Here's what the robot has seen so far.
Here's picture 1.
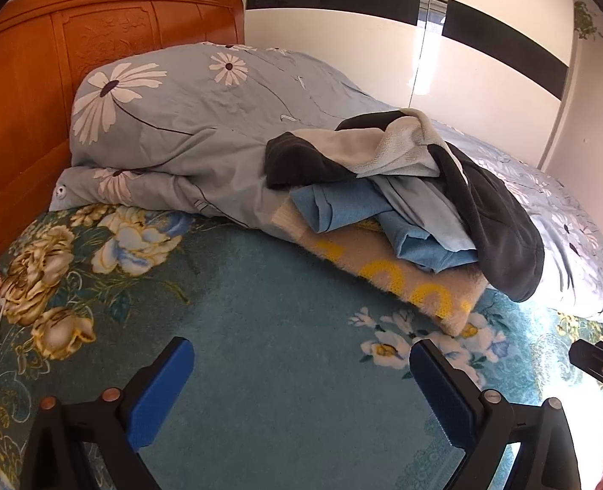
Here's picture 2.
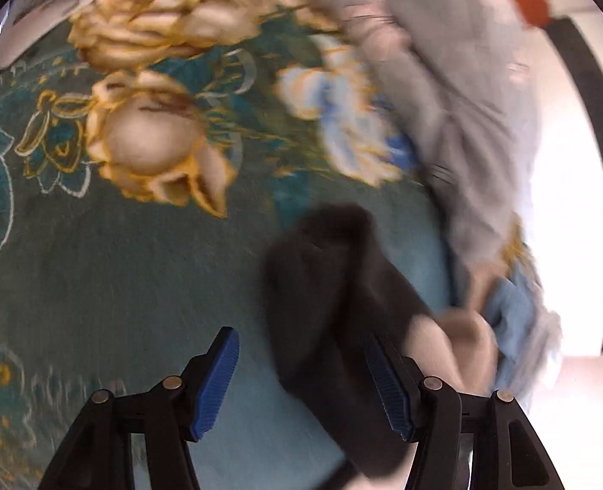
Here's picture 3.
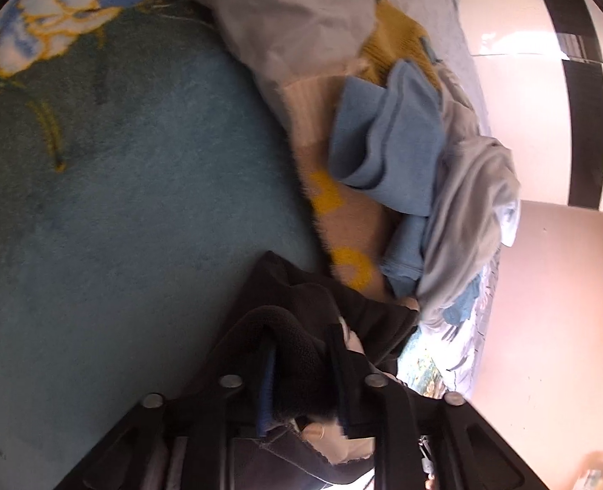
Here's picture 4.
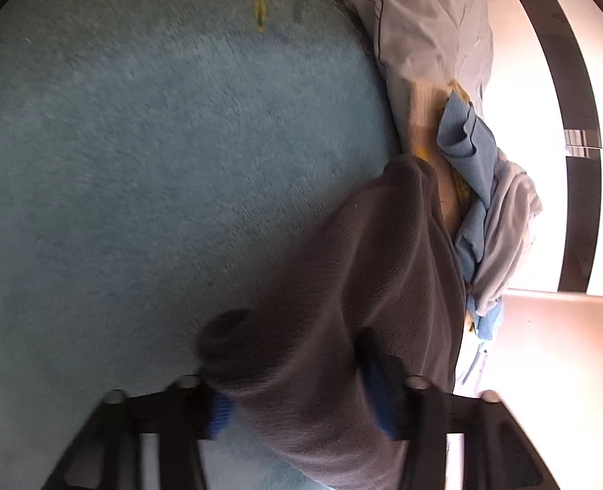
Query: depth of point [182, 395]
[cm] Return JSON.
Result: {"result_cm": 7.1}
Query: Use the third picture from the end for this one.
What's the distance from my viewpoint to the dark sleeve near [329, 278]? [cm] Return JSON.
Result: {"result_cm": 16.7}
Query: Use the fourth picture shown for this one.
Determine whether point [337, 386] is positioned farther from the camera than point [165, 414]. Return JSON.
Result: {"result": true}
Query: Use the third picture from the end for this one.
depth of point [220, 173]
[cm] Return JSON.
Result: {"result_cm": 17.0}
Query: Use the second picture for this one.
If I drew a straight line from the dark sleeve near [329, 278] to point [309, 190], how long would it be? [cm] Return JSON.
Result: {"result_cm": 8.0}
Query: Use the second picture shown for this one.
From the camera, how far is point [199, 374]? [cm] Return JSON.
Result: {"result_cm": 7.6}
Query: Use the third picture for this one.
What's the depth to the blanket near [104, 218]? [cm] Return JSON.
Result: {"result_cm": 16.2}
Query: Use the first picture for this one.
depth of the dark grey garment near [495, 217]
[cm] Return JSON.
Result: {"result_cm": 27.8}
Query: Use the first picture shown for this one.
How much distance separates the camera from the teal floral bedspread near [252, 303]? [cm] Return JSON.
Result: {"result_cm": 30.5}
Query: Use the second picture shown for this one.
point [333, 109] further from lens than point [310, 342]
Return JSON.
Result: {"result": true}
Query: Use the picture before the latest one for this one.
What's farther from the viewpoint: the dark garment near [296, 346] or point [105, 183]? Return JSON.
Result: {"result": "point [105, 183]"}
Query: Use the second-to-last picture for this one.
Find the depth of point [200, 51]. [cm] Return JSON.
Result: {"result_cm": 18.7}
